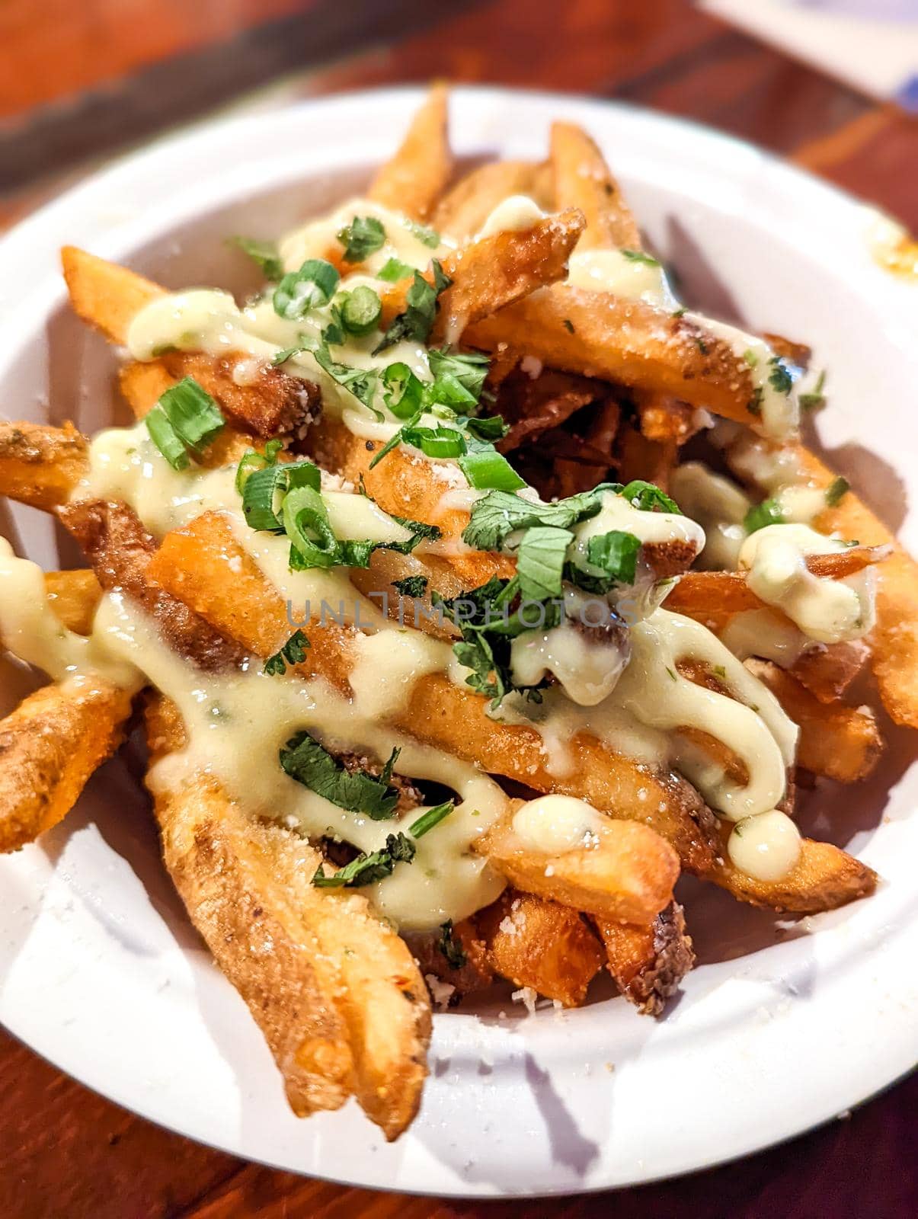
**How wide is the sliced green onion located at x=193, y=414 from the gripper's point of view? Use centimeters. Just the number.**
0.8

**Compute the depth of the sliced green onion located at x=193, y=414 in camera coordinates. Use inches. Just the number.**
7.6

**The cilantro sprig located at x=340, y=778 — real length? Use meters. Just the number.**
0.020

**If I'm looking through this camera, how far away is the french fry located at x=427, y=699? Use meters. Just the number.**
0.176

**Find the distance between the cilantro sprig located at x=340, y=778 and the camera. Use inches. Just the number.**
7.1

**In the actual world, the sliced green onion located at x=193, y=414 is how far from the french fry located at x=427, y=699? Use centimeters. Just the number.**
6.4

